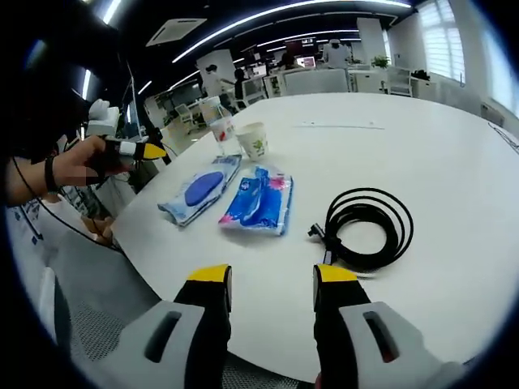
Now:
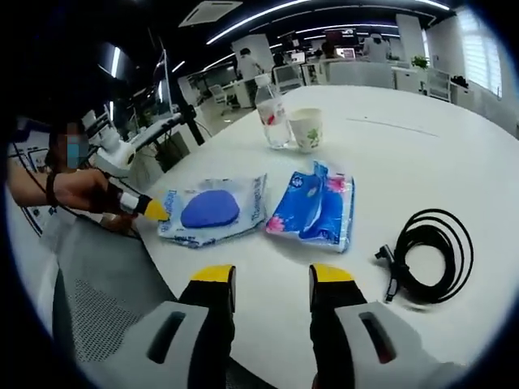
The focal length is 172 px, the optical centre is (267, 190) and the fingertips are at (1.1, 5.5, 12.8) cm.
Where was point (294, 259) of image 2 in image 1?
[242, 245]
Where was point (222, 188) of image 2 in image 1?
[186, 198]
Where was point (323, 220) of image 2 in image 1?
[263, 211]
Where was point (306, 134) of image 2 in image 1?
[251, 145]
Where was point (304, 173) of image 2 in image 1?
[250, 178]
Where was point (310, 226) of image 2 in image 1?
[251, 216]
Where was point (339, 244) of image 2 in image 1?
[277, 228]
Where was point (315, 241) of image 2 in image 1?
[256, 228]
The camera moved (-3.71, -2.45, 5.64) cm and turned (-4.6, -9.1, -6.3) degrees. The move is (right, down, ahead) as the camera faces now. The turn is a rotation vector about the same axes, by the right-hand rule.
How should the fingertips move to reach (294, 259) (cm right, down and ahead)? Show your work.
Same point in image 1: (242, 245)
Lens distortion: too large to triangulate
Depth by eye: about 18.8 cm
Right of the camera: about 3.2 cm
Down from the camera: about 8.2 cm
Offset = (right, down, depth) - fingertips = (3.2, 8.2, 18.8) - (1.1, 5.5, 12.8) = (2.1, 2.7, 6.0) cm
Would closing now pinch that exact spot? no
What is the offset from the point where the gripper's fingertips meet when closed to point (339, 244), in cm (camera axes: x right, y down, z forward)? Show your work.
Same point in image 1: (277, 228)
Lens distortion: too large to triangulate
Depth by eye: about 17.7 cm
Right of the camera: about 8.2 cm
Down from the camera: about 6.2 cm
Offset = (right, down, depth) - fingertips = (8.2, 6.2, 17.7) - (1.1, 5.5, 12.8) = (7.1, 0.7, 4.9) cm
Would closing now pinch that exact spot? no
